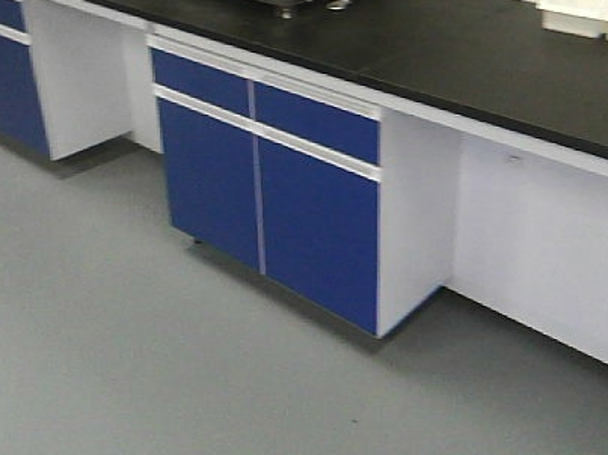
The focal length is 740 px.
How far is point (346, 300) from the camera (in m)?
1.831
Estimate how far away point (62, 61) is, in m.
2.596
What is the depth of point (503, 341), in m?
1.956
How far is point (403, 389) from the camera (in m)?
1.794
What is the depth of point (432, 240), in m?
1.897
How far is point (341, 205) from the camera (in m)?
1.724
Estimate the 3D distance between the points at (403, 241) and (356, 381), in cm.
35.9
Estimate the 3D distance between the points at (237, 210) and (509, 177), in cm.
73.3
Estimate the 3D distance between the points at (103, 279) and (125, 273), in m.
0.089
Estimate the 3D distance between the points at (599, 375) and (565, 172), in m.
0.540
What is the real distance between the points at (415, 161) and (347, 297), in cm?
38.2
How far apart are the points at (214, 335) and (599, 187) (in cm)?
104.8
